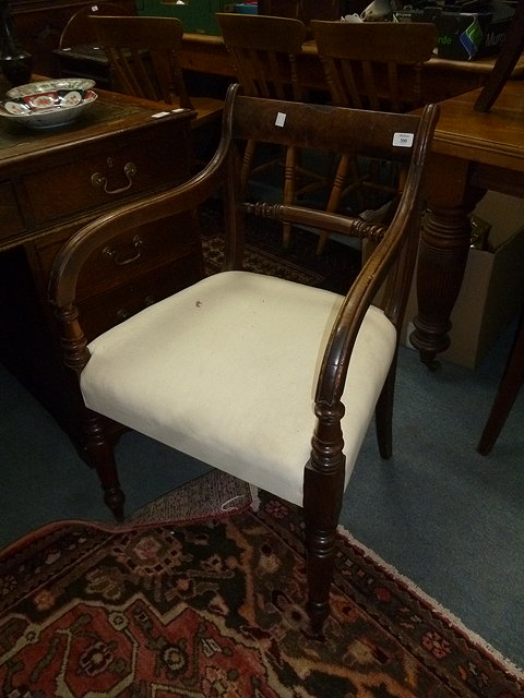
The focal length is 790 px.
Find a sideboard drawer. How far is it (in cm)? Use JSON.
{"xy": [105, 178], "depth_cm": 162.7}
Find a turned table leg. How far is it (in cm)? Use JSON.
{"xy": [442, 253], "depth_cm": 178.6}
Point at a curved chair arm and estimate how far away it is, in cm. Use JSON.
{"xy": [379, 268], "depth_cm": 128.8}
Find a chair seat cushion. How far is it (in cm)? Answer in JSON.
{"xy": [236, 374], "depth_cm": 139.2}
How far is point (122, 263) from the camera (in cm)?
172.1
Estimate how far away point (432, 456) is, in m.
1.87
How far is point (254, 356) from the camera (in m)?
1.43
